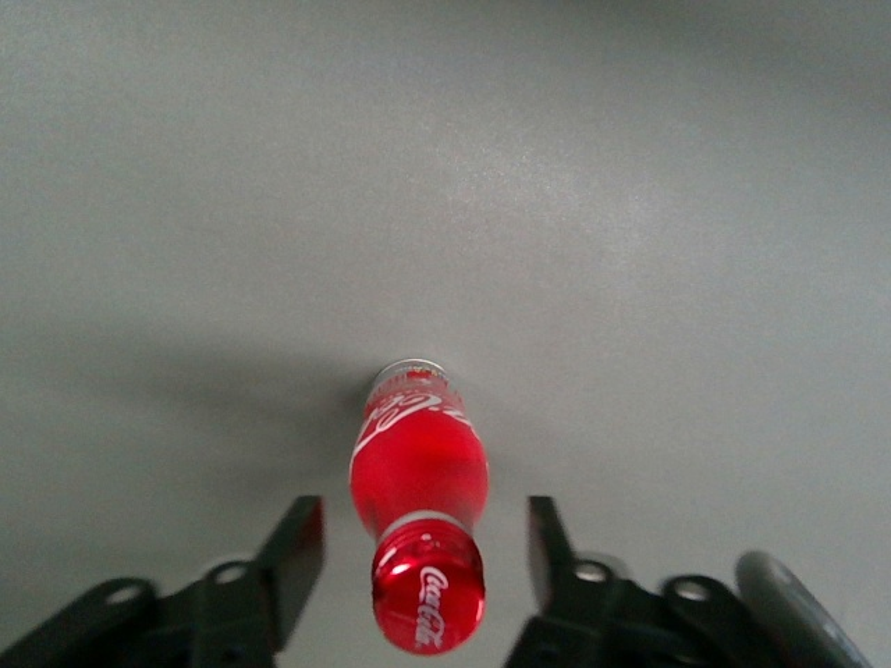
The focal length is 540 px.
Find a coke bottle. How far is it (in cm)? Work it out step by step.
Pixel: (419, 469)
Edges: (355, 506), (483, 506)
Span in pixels = 483 - 355 = 128 px
Actual span ~ 3.9 cm
Distance = focal length * actual span / span in pixels = 540 * 3.9 / 128 = 16.5 cm
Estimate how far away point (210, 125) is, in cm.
26.9
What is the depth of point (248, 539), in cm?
29.5
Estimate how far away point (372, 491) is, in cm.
16.0
